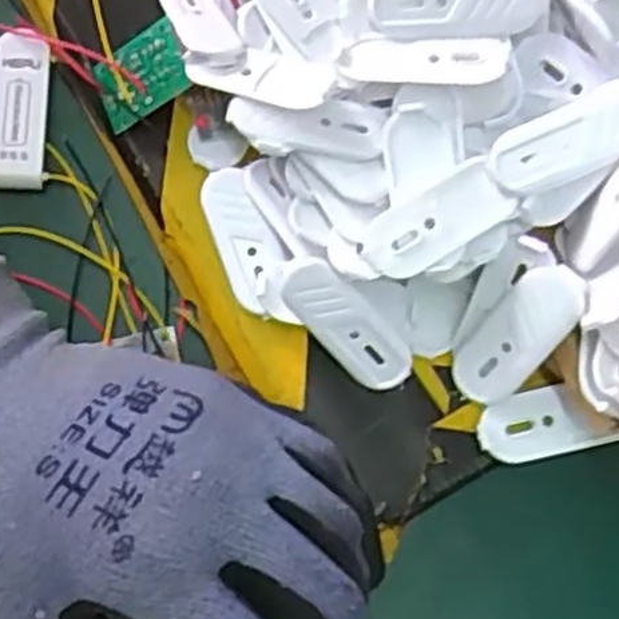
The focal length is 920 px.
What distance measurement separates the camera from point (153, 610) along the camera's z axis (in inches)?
8.62

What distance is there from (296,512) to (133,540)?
46 mm

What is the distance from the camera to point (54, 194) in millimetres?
310

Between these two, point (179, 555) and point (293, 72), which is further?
point (293, 72)

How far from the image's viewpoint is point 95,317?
302 millimetres

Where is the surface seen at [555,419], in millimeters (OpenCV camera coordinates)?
(73, 32, 295)

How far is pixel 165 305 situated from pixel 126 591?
0.362 feet

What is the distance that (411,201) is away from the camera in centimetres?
27.0

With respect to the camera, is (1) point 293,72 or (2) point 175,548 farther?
(1) point 293,72

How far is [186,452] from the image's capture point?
0.23 metres

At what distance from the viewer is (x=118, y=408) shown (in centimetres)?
24.2

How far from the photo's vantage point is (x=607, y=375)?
0.885ft

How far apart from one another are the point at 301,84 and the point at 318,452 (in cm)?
10.7

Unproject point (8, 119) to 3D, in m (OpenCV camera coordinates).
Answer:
(-0.105, -0.066, 0.306)

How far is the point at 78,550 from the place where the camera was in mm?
222

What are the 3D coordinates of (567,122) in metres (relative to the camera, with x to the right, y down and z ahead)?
(0.070, -0.053, 0.262)

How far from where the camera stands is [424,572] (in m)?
0.30

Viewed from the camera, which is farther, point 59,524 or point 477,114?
point 477,114

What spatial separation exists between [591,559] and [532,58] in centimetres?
15.7

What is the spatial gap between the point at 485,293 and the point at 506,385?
0.03 meters

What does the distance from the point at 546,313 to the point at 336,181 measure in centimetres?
7.1
